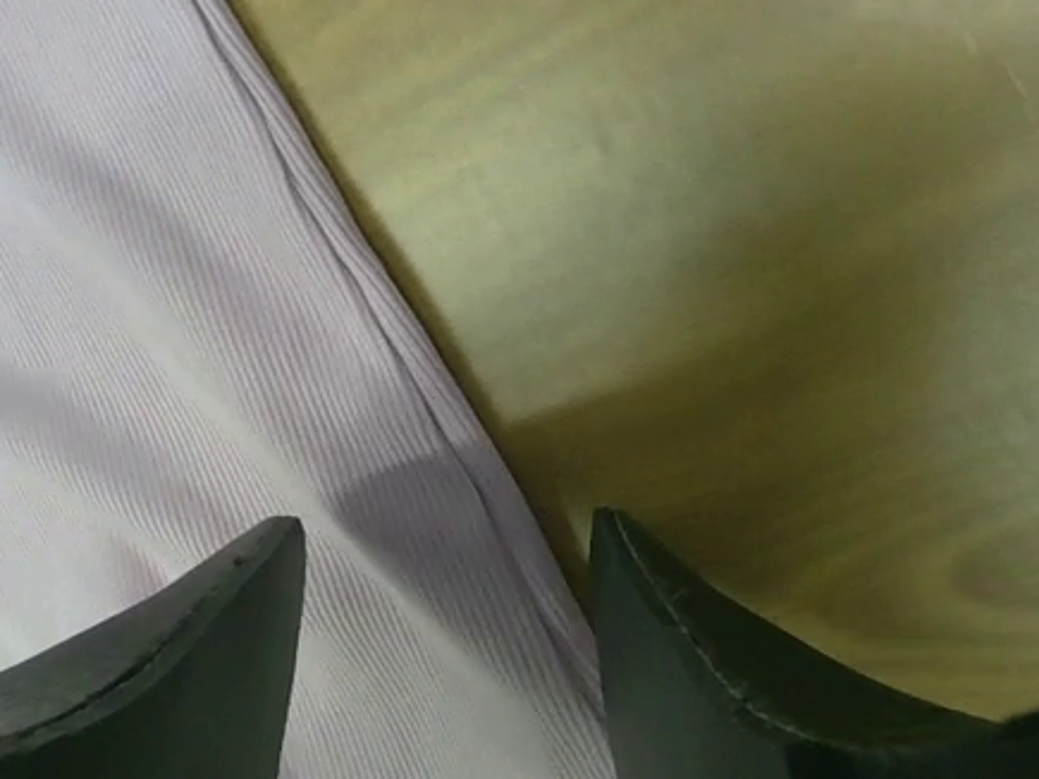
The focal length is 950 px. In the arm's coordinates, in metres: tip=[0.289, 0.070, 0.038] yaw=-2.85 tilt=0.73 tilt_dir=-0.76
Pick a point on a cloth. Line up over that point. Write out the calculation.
Cloth: at (56, 321)
Where the gripper would land: (477, 509)
Offset right in the picture ≈ -0.088 m
Offset up in the picture ≈ 0.029 m
Picture right, in the arm's axes = (cos(yaw), sin(yaw)) = (cos(-2.85), sin(-2.85)) = (-0.958, -0.287)
Picture up, in the arm's axes = (-sin(yaw), cos(yaw)) = (0.287, -0.958)
Move = offset right · picture right + offset up · picture up = -0.088 · (-0.958, -0.287) + 0.029 · (0.287, -0.958) = (0.093, -0.003) m
Target = tip + move = (0.289, 0.070) + (0.093, -0.003) = (0.382, 0.067) m
Length of the move = √(0.093² + (-0.003)²) = 0.093 m
Lined up to begin with (within 0.02 m)? 0.093 ≥ 0.02, so no
